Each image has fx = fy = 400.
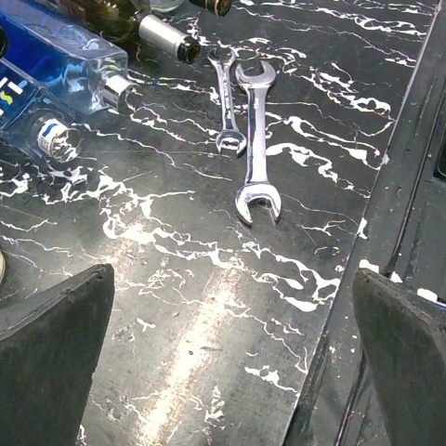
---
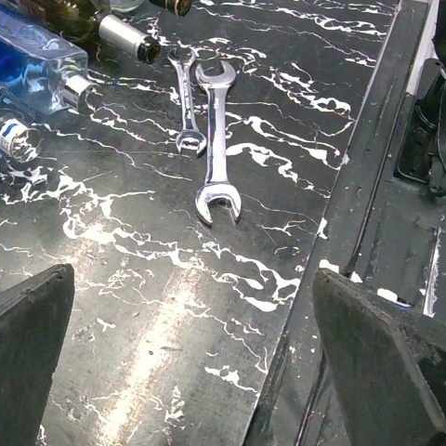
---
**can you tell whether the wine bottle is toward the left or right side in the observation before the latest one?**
Left.

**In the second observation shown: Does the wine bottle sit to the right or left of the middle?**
Left.

